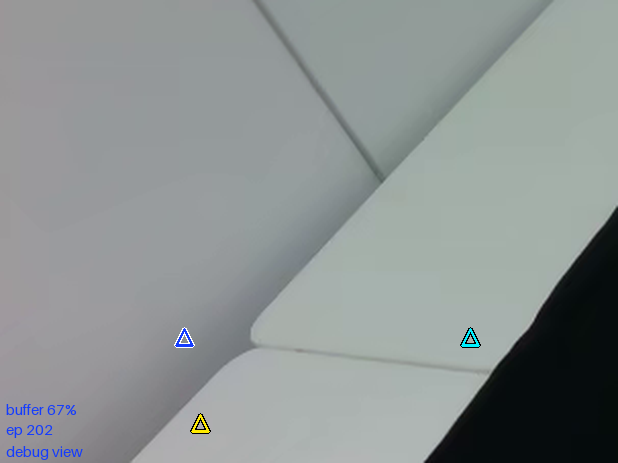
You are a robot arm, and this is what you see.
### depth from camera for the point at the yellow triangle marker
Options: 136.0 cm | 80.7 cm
80.7 cm

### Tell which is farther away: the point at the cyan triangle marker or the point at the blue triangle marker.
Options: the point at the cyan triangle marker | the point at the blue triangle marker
the point at the blue triangle marker

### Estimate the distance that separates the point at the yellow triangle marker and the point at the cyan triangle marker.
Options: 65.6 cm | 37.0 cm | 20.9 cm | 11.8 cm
20.9 cm

